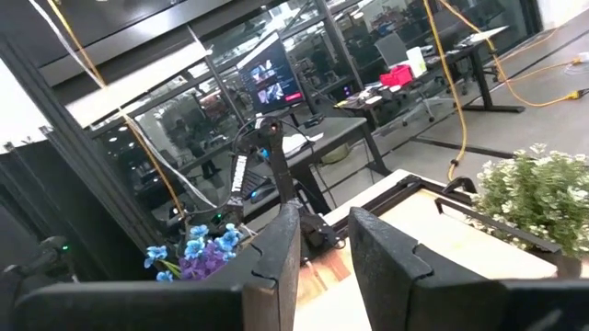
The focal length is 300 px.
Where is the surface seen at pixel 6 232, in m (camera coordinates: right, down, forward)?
(-1.994, 0.450, 2.002)

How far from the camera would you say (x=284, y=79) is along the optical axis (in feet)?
4.448

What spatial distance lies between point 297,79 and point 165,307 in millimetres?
1314

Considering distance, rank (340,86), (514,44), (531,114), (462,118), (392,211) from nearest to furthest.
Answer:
1. (392,211)
2. (531,114)
3. (462,118)
4. (340,86)
5. (514,44)

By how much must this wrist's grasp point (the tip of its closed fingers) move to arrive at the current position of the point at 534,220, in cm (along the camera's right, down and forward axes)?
(33.0, 6.0, 31.9)

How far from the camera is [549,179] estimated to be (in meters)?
0.422

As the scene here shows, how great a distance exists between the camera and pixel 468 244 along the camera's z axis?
45.1cm

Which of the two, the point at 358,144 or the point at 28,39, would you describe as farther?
the point at 358,144

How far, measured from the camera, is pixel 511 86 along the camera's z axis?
3465 mm

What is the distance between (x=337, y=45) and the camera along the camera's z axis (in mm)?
3753

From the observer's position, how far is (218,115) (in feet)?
11.857

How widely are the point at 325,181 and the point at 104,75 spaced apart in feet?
8.989

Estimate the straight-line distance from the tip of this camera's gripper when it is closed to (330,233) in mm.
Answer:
785

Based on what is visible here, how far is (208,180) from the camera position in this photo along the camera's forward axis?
3.633m

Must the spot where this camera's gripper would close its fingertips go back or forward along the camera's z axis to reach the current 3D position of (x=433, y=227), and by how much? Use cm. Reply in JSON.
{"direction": "forward", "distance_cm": 41.2}

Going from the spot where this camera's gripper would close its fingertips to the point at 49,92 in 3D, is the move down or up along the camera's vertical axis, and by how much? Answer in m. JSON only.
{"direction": "up", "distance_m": 0.174}

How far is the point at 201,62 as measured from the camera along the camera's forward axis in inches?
137.87

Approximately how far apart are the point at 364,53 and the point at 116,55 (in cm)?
291.9

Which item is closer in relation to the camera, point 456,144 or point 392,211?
point 392,211

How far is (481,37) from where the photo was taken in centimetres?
272.4

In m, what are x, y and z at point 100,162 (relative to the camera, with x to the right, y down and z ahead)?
(-0.459, -0.009, 0.678)

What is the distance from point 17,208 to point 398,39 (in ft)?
13.025

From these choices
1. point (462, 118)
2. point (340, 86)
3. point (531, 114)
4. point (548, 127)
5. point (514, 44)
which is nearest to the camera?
point (548, 127)

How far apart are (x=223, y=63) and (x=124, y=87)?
44.84 inches

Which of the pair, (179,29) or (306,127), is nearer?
(306,127)

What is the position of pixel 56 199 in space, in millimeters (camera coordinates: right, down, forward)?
(-1956, 266, 2360)

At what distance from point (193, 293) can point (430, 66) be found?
2.958 meters
